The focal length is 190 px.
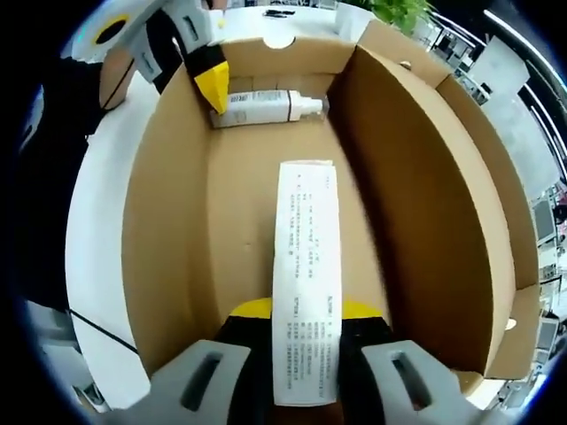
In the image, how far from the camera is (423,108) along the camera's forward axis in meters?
0.09

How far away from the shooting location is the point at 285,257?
7.4cm

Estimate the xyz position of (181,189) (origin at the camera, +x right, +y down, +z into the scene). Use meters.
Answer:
(-0.074, -0.018, 0.102)

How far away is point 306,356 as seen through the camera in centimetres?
6.1

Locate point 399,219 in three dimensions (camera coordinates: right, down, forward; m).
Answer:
(0.086, 0.002, 0.141)

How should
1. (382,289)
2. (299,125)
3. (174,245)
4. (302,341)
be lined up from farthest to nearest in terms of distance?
(299,125), (382,289), (174,245), (302,341)

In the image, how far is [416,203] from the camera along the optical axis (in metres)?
0.12

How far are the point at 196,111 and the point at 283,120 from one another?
9.2cm

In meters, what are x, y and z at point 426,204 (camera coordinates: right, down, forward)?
(0.092, -0.009, 0.110)

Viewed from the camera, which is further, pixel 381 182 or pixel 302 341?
pixel 381 182

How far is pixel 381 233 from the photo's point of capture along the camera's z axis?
155mm

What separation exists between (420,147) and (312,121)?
12.3 centimetres

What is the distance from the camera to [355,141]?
0.584 ft

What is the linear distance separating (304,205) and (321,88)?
0.17 metres

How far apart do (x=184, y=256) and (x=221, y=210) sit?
55 millimetres

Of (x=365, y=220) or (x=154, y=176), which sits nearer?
(x=154, y=176)

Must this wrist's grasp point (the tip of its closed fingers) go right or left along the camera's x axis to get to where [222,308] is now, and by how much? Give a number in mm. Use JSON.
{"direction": "left", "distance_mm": 67}

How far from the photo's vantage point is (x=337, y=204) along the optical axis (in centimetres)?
8.2

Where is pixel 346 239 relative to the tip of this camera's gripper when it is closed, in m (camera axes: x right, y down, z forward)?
(0.030, -0.037, 0.021)

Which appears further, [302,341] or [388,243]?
[388,243]

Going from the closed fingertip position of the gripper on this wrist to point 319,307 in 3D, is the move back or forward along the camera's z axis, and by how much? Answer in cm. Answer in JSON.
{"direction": "back", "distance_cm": 6.0}

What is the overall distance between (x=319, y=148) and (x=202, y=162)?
111 mm

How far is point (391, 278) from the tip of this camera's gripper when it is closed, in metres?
0.07

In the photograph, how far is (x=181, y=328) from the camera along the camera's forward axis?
72mm

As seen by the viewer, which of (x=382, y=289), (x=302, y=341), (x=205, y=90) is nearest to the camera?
(x=302, y=341)

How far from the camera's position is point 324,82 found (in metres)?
0.17

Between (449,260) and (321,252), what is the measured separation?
0.315 feet
